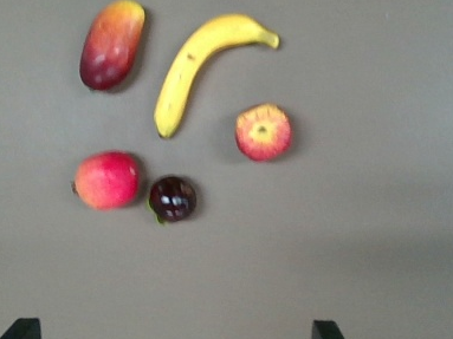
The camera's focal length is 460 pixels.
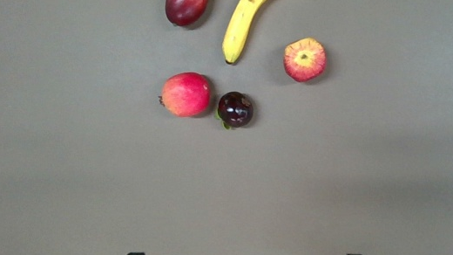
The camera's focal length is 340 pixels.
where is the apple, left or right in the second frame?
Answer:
right
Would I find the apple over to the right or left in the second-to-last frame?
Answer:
left
